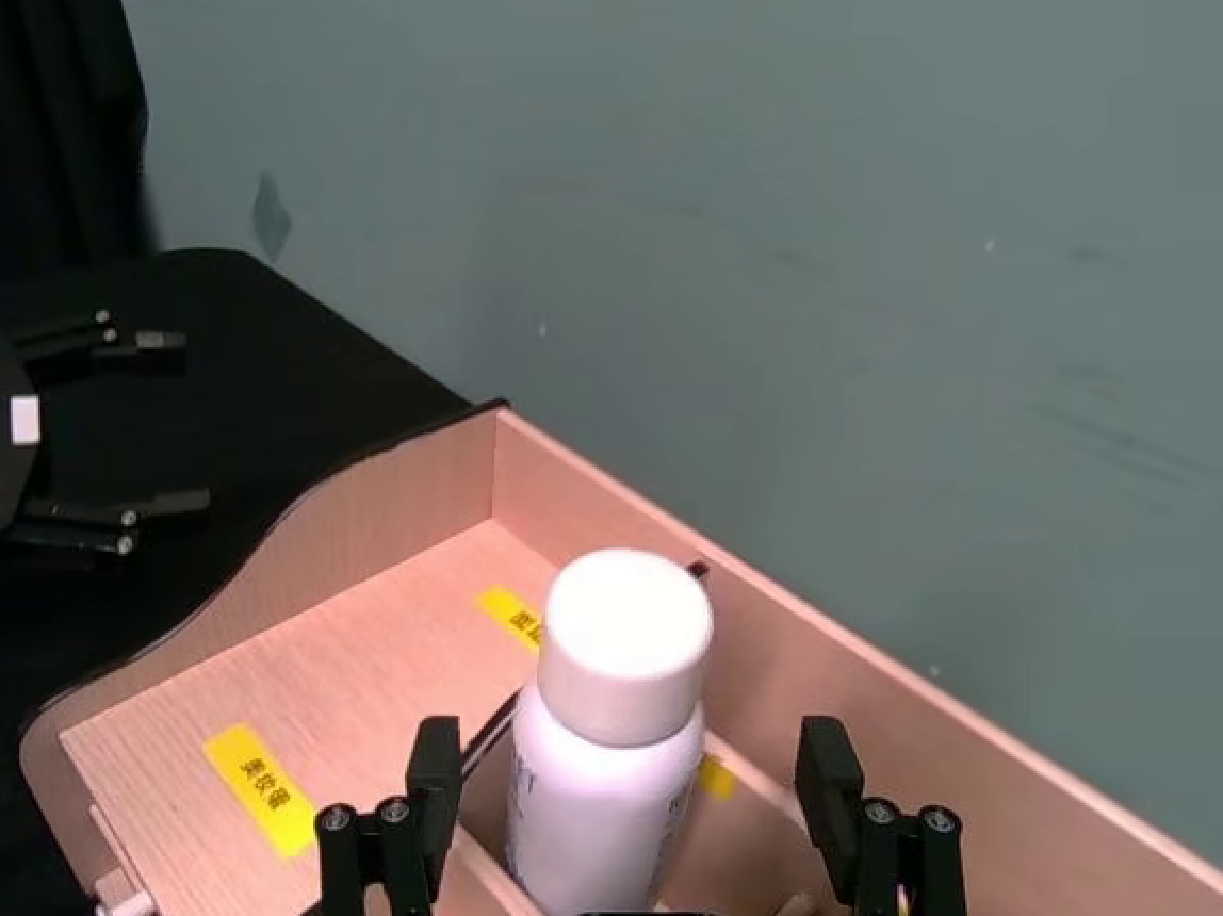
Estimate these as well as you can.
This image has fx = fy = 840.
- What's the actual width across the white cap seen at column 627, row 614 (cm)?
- Around 3.2 cm
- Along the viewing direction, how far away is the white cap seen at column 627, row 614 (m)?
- Around 0.167 m
